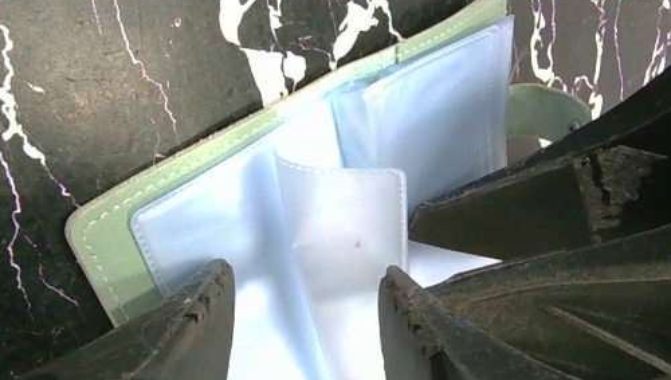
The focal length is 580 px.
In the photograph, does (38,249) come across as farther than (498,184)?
No

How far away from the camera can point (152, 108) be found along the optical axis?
0.127m

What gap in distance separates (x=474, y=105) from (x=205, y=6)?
0.103 m

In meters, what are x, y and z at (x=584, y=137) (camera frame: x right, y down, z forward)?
(0.075, -0.016, 0.179)

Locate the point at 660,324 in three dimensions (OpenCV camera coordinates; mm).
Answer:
(84, 35, 152)

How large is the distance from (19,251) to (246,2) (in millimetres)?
75

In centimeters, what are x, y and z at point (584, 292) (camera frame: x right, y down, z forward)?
(6.3, 2.6, 14.9)

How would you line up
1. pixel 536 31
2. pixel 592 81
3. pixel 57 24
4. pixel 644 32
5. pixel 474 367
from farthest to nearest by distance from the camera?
pixel 644 32
pixel 592 81
pixel 536 31
pixel 57 24
pixel 474 367

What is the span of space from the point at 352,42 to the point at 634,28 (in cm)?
21.1

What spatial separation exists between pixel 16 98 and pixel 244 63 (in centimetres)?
5.3

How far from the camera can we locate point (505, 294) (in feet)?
0.502

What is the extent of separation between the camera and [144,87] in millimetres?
125

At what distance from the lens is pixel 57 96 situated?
11.2 cm

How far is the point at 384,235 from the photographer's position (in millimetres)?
149

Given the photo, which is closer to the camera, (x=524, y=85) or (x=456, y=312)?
(x=456, y=312)

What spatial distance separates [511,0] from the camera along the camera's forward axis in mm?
218

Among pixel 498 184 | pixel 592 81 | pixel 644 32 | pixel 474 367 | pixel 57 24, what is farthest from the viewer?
pixel 644 32

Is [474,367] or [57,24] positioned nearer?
[474,367]

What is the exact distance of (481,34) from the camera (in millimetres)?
193

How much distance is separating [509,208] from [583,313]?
4.5 centimetres

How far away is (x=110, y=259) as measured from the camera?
0.128 m

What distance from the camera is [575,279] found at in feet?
0.473

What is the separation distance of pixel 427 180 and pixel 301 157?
53 millimetres
